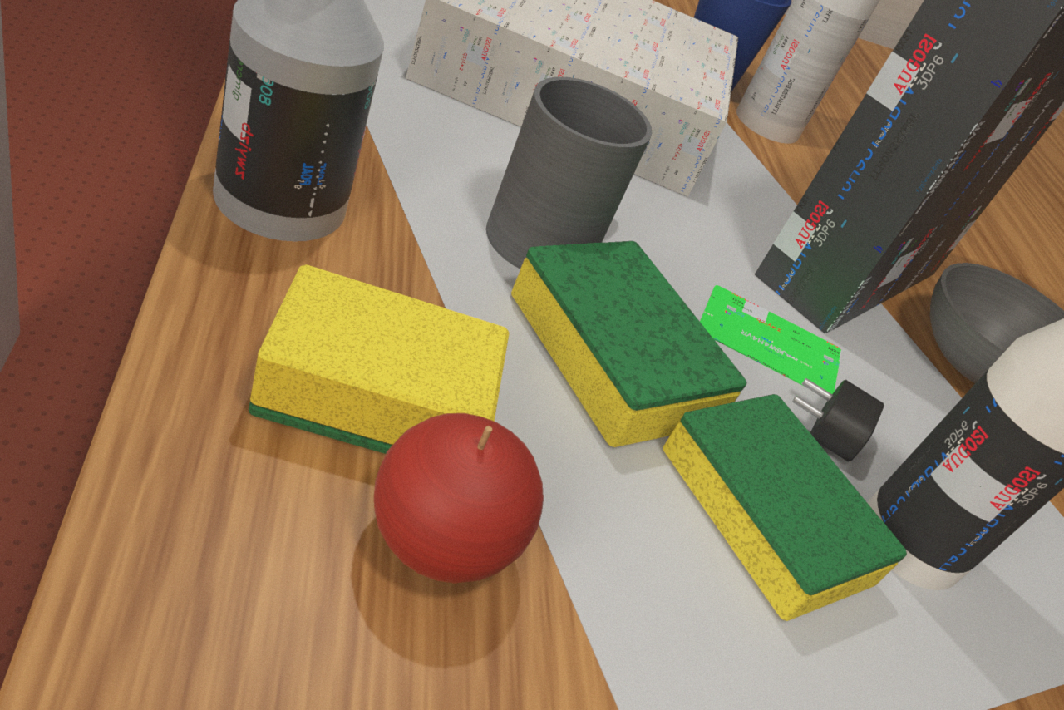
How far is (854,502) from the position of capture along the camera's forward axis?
1.390 ft

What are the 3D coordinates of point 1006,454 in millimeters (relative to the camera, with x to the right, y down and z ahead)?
(197, 41, 385)

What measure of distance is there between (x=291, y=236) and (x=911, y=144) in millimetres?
333

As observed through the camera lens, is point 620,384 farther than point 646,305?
No

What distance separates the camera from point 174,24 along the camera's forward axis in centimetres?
196.7

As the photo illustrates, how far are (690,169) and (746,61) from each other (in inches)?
7.41

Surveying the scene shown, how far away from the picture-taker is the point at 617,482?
42.3cm

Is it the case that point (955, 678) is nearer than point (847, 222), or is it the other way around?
point (955, 678)

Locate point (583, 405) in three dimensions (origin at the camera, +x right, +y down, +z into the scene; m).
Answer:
(0.025, 0.024, 0.450)

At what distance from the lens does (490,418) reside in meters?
0.375

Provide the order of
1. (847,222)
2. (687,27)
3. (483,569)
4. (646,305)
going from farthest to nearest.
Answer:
(687,27)
(847,222)
(646,305)
(483,569)

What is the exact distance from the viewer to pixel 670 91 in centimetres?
60.5

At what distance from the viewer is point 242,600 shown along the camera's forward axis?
325 millimetres

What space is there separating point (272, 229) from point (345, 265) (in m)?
0.040

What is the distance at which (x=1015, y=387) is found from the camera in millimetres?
378

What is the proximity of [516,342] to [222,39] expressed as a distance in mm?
1782

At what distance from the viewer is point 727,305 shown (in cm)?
55.7
